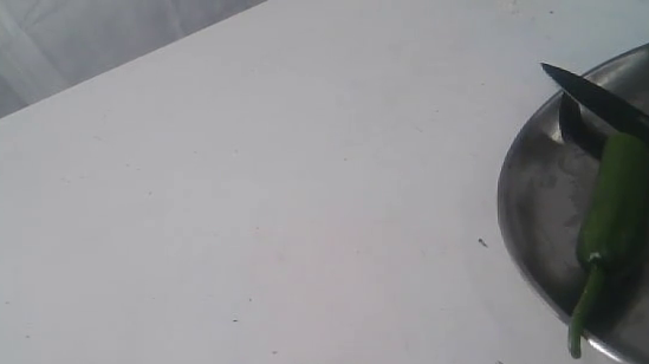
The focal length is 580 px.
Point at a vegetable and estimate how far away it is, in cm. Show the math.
Pixel: (612, 236)
Opposite edges: (578, 241), (643, 254)
Span in pixels = √((643 − 578)² + (254 − 241)²) = 66 px
Real span ≈ 2.9 cm
Depth = focal length × real span / span in pixels = 580 × 2.9 / 66 = 25.5 cm
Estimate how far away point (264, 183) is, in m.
0.393
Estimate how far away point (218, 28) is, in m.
0.627
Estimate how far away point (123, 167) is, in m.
0.470
